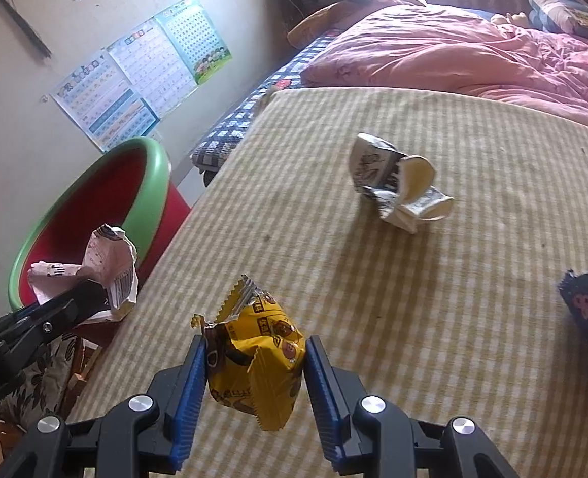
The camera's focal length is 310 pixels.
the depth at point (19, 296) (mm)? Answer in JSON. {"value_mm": 234}
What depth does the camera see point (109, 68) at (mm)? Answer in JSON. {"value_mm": 1253}
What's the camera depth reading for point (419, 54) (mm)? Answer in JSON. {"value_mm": 700}
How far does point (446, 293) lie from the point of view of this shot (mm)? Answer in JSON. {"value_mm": 171}
